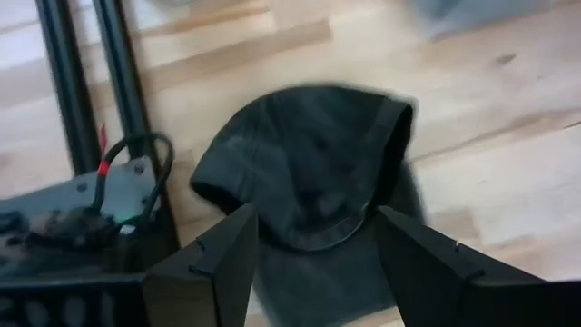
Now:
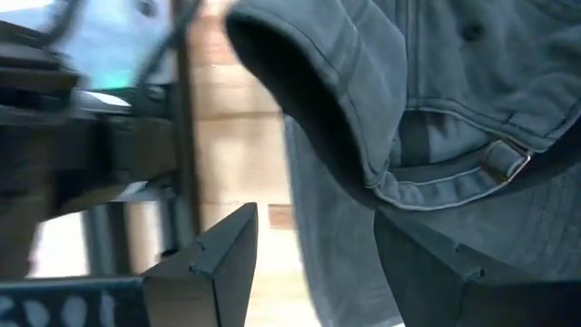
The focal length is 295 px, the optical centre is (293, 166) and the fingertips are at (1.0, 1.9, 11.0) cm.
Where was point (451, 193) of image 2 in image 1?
[338, 233]
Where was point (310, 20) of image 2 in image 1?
[227, 176]
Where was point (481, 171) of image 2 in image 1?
[351, 217]
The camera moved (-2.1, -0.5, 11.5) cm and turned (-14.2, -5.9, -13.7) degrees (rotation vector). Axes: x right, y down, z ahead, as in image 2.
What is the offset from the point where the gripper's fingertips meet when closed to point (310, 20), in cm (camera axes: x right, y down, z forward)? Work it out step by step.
Match in image 1: (227, 176)
Lens distortion: small
With the camera's turn undone = (227, 176) rotated by (14.2, 5.9, 13.7) degrees = (265, 90)
Shift in y = 90 − 20 = 70 px
Pixels from centre = 90 − 166 = -76 px
Depth = (focal length × move down − pixels from centre × move ahead) ÷ shift = (295 × (-0.5) − (-76) × 11.5) ÷ 70 = (-147.5 − (-874)) ÷ 70 = 726.5 ÷ 70 = 10.4 cm
Right of the camera = (x − centre x) × depth ÷ focal length = (310 − 293) × 10.4 ÷ 295 = 0.6 cm
Down from the camera = (y − centre y) × depth ÷ focal length = (20 − 166) × 10.4 ÷ 295 = -5.1 cm
From the fingertips = (right, down, depth) − fingertips = (0.6, -5.1, 10.4) − (1.0, 1.9, 11.0) = (-0.4, -7.0, -0.6) cm
Between the fingers? no
